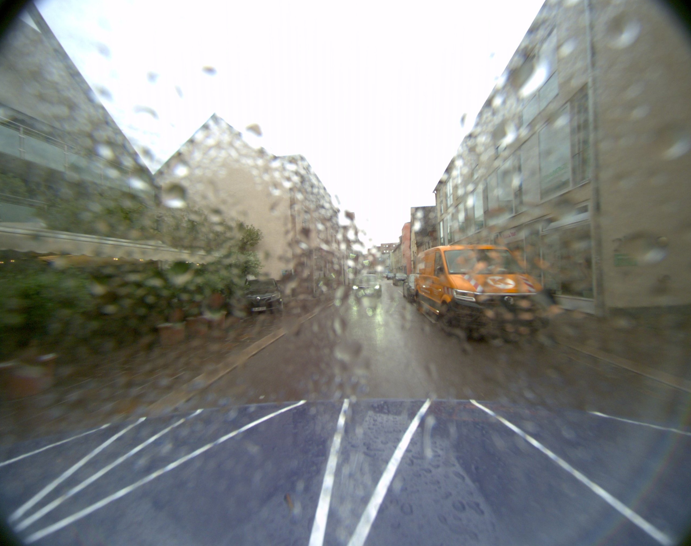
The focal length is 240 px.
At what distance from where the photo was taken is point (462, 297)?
17.2 feet

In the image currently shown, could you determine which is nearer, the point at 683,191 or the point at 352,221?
the point at 683,191

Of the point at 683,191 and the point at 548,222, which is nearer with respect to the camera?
the point at 683,191

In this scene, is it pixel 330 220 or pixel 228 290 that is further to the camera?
pixel 330 220

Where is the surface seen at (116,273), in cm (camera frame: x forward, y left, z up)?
(841, 782, -1)

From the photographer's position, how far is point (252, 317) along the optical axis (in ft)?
29.8

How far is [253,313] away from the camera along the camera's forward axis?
29.8ft

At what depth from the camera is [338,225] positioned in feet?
86.1

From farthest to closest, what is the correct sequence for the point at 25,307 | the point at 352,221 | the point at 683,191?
1. the point at 352,221
2. the point at 683,191
3. the point at 25,307

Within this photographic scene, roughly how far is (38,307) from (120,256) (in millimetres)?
1733

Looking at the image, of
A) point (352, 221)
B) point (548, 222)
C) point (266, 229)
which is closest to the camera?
point (548, 222)

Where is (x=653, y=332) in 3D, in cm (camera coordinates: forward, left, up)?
(582, -744, -143)

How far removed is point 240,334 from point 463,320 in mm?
5755

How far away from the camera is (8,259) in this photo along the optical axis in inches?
133

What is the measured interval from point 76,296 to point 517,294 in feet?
25.2

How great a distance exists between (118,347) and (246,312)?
3690 mm

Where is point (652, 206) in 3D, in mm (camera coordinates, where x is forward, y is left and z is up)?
(5924, -7493, 1625)

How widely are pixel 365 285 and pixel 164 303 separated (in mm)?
11491

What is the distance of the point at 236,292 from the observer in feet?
23.0

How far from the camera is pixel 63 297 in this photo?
3.62m

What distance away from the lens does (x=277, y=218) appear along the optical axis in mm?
14013

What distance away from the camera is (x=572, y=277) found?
738 cm

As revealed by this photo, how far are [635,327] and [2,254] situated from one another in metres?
12.1
